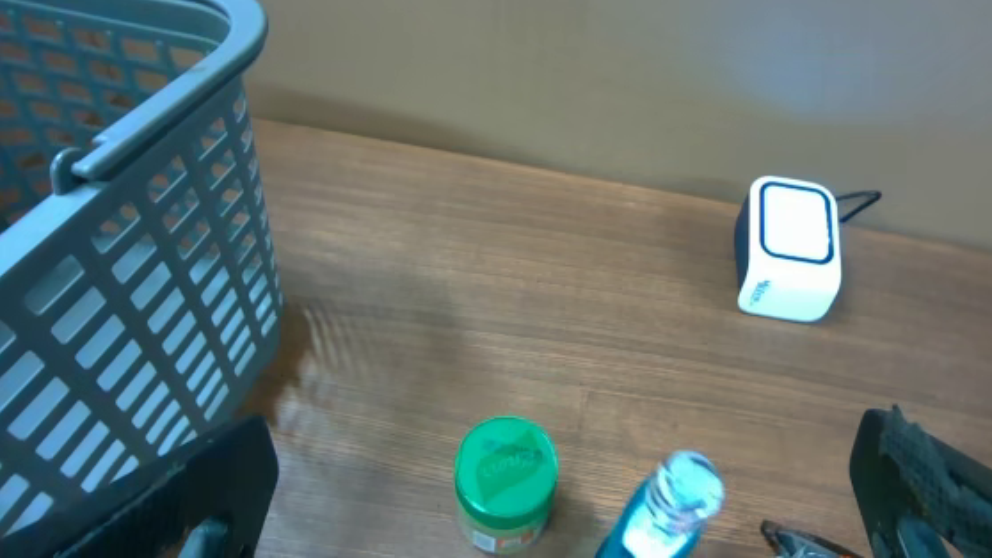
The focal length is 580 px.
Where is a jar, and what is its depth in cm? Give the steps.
Position in the image: (507, 457)
Endpoints: (456, 485), (555, 485)
Size in the image = 555 - 456 = 99 px
Actual size ≈ 6.1 cm
Depth = focal length * actual size / size in the image = 580 * 6.1 / 99 = 35.7 cm
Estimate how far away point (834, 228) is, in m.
0.564
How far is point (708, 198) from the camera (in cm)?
69.7
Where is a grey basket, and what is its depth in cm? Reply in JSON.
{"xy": [141, 294], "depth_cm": 29.6}
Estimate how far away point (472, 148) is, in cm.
70.3
